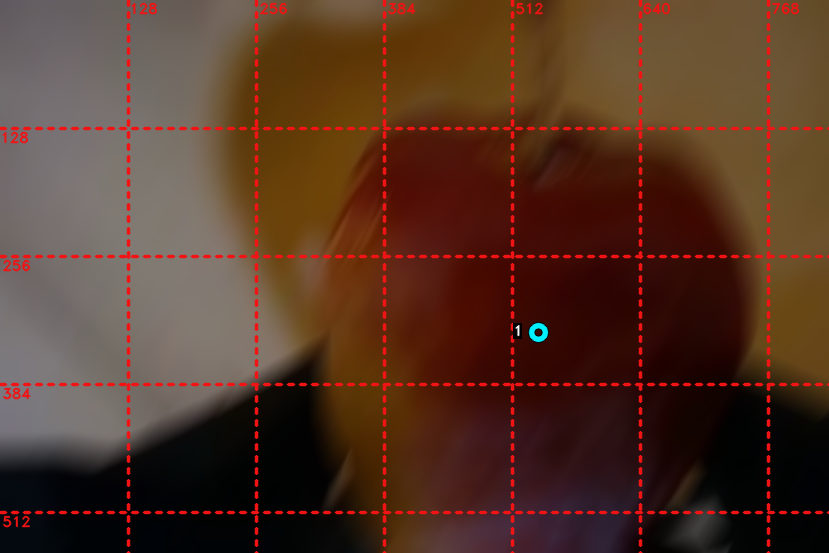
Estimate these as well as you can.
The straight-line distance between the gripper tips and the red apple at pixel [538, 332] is 4.9 centimetres.
